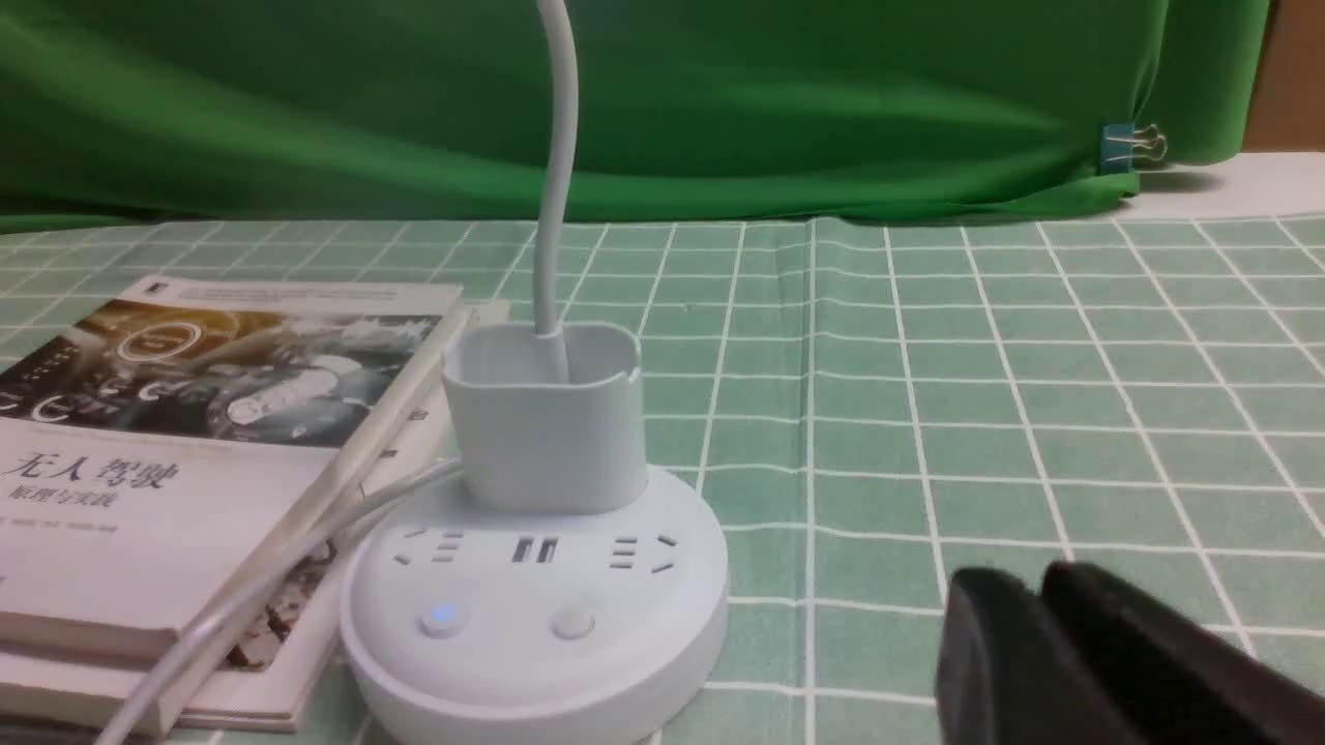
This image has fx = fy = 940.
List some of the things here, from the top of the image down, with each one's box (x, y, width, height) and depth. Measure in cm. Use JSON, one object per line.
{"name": "green cloth", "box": [0, 0, 1267, 231], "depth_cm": 64.9}
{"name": "white power adapter", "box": [95, 0, 633, 745], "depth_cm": 31.3}
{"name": "black binder clip", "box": [1099, 122, 70, 53], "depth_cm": 63.3}
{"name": "book", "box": [0, 275, 460, 384], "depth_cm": 38.1}
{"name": "book", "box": [0, 301, 508, 435], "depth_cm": 32.9}
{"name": "round white power strip", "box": [341, 467, 387, 278], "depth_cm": 30.1}

